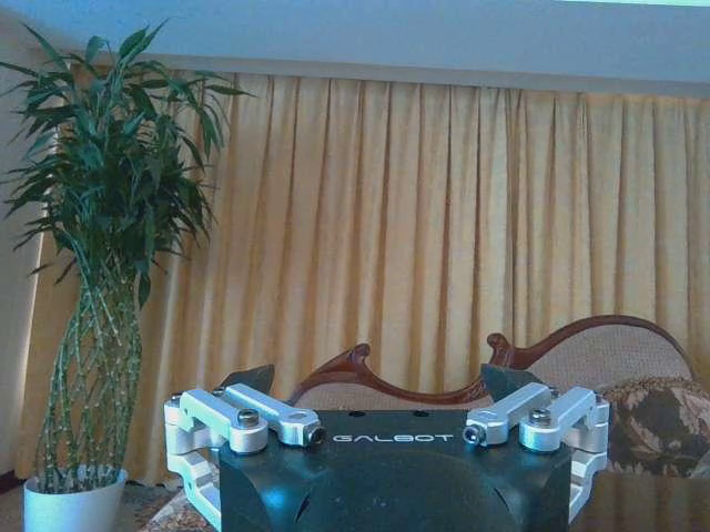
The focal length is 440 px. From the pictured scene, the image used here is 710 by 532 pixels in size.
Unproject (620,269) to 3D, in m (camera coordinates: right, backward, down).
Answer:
(1.443, -2.372, -0.011)

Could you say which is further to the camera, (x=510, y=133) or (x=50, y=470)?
(x=510, y=133)

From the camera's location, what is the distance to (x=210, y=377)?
7.501 ft

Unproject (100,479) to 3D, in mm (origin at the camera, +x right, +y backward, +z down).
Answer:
(-968, -1636, 785)

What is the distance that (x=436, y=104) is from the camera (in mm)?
2455

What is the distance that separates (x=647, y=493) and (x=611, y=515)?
108 mm

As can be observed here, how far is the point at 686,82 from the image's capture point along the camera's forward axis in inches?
89.39

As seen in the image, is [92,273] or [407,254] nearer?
[92,273]

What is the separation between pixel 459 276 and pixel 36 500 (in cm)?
199.3

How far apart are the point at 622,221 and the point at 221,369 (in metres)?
2.33

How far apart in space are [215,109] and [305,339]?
1.39 meters

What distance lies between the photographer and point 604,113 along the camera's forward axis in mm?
2467

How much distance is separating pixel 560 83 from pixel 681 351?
4.966ft

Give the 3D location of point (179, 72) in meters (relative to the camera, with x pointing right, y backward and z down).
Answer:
(-0.983, -2.402, -1.105)

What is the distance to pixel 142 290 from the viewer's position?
6.077 ft

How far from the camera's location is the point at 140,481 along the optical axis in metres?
2.25

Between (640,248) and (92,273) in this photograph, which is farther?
(640,248)

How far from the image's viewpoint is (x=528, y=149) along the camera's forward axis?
7.998ft

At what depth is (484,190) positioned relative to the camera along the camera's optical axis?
237.1 centimetres

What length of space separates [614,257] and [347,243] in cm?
145.7

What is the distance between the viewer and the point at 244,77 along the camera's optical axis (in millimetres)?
2483
